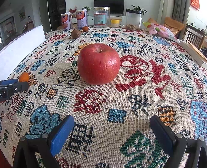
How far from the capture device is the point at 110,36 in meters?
0.324

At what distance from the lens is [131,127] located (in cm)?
9.9

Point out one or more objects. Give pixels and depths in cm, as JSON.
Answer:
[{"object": "red apple", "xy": [99, 63], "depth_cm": 11.5}]

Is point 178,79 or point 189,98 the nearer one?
point 189,98

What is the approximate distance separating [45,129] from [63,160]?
4.9 centimetres

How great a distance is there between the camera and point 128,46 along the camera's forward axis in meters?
0.256

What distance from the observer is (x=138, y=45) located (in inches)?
10.24

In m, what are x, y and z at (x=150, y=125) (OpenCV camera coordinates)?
(0.056, 0.050, 0.094)

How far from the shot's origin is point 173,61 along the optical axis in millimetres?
200

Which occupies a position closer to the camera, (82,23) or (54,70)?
(54,70)

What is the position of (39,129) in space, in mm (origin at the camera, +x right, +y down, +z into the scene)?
(-93, 63, 97)

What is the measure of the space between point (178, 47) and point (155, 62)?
26.3 cm

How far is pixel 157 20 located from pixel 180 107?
9.213 ft

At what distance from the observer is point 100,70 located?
0.385 feet

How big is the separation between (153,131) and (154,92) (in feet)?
0.223

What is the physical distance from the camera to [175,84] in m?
0.145

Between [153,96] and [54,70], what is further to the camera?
[54,70]

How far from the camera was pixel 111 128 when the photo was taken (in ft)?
0.332
